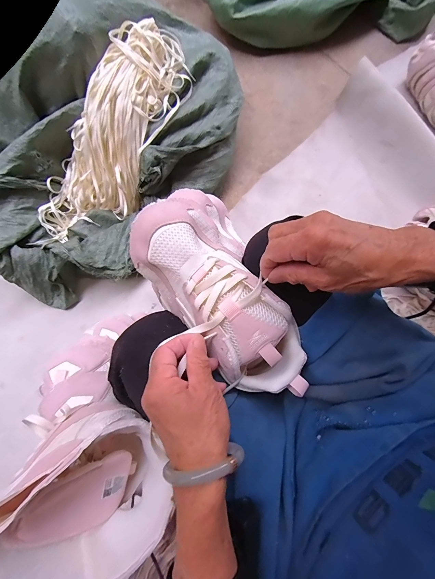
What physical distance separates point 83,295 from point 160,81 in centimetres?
55.2

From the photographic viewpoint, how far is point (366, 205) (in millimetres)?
797

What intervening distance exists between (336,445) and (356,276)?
197mm

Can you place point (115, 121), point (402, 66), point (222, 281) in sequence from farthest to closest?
point (402, 66) → point (115, 121) → point (222, 281)

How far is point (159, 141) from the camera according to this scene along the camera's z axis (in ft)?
2.082

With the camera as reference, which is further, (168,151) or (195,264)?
(168,151)

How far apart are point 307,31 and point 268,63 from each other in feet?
0.561

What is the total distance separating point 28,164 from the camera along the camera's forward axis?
0.633m

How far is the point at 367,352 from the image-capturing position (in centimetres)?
30.2

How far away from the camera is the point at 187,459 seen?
19.9 cm

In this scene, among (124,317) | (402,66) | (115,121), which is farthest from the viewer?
(402,66)

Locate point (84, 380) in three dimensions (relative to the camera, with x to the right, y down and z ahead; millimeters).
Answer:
(-189, 129, 382)

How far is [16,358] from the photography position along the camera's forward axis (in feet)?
2.383

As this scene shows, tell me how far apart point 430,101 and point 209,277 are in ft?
3.516

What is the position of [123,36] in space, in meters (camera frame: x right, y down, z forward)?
(-0.207, -0.559, 0.594)

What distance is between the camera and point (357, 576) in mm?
208

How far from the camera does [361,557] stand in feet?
0.703

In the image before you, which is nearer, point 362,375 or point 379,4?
point 362,375

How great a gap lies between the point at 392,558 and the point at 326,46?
1342 mm

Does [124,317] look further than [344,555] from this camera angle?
Yes

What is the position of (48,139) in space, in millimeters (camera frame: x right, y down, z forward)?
(-399, -354, 637)

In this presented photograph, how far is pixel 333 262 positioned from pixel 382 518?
0.214 m

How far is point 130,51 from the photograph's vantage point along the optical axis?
57.0 centimetres
